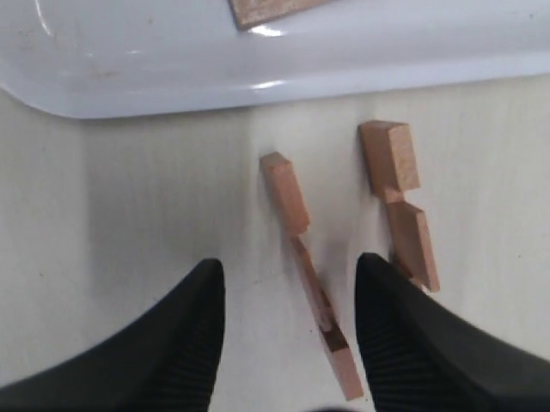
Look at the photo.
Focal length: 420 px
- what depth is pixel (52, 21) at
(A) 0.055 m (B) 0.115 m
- B
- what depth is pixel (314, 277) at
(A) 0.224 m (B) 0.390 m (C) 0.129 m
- C
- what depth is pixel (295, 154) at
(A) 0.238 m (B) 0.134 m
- B
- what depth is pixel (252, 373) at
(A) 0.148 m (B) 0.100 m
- A
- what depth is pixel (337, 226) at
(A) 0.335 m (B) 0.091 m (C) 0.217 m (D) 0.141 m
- D
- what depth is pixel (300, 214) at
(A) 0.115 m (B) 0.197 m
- A
